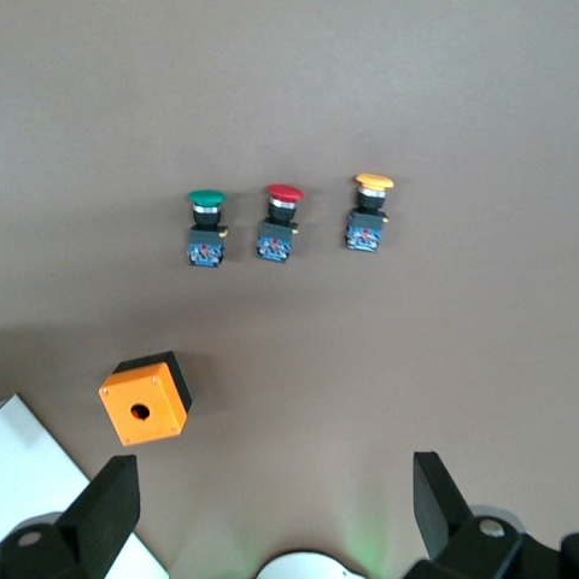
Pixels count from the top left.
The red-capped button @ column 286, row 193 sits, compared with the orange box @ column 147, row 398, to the right in the photo.
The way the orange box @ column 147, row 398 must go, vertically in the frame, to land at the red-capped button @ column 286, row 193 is up.
